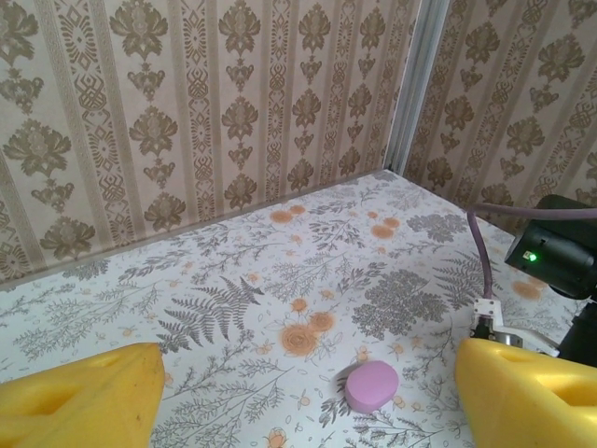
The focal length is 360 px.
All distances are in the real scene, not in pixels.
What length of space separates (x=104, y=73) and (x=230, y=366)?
38.7cm

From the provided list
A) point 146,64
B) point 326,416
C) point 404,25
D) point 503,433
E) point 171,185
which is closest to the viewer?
point 503,433

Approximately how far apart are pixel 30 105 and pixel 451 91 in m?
0.730

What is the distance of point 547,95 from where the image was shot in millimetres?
625

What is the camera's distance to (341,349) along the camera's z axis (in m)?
0.433

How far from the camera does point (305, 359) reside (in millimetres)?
416

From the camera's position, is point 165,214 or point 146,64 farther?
point 165,214

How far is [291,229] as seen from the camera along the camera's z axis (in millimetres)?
627

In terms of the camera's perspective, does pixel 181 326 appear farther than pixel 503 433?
Yes

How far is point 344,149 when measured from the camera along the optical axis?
80.1cm

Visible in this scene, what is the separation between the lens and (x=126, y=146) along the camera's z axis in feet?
1.668

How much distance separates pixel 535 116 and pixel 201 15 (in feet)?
1.922

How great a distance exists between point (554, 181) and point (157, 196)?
0.695 meters

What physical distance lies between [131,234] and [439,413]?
19.63 inches

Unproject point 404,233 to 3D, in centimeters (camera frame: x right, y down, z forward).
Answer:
(18.3, 1.6, 64.9)

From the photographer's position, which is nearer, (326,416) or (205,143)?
(326,416)

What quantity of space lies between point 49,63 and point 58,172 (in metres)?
0.133

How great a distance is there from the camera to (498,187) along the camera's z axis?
2.420ft

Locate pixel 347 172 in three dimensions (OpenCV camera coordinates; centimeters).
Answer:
(10.6, -12.1, 84.3)

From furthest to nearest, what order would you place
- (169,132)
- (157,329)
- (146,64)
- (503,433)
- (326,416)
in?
(169,132), (146,64), (157,329), (326,416), (503,433)

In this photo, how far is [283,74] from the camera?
0.609m

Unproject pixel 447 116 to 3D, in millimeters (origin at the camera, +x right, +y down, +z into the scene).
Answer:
(315, -234, 782)

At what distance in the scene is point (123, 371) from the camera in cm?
7.6
